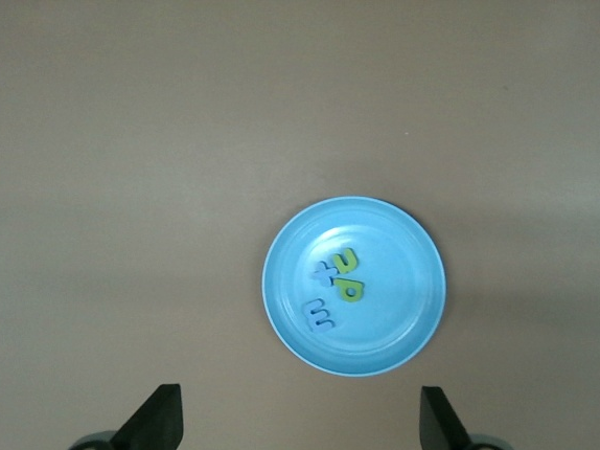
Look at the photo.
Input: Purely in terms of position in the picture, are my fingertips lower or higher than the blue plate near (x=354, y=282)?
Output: Lower
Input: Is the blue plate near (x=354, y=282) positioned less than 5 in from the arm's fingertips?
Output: No
